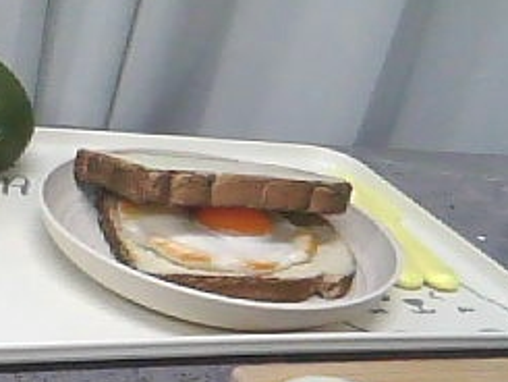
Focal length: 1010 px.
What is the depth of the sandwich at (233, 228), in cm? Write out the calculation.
Real size ≈ 13.9 cm
Endpoints: (96, 209), (345, 244)
Size in pixels = √((345 − 96)² + (244 − 209)²) = 251 px
Distance from the camera = focal length × real size / size in pixels = 1010 × 13.9 / 251 = 55.9 cm
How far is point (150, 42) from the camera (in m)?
0.734
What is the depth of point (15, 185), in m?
0.600
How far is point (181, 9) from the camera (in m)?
0.737
